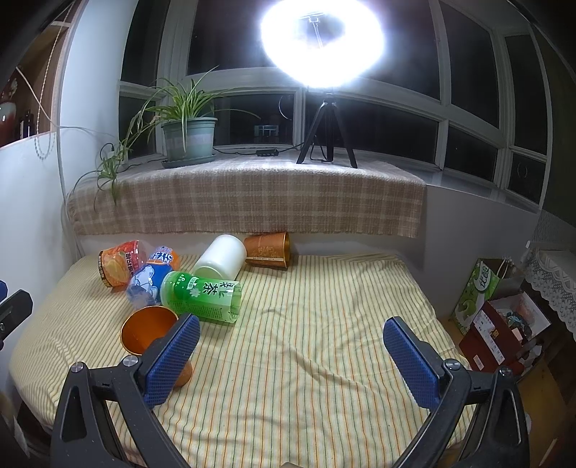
- further back: the spot at (153, 161) or the spot at (237, 305): The spot at (153, 161)
- depth reading for the spot at (225, 205): 41.4 cm
- the spot at (435, 341) depth value: 26.4 cm
- the spot at (381, 385) distance from viewpoint: 21.2 cm
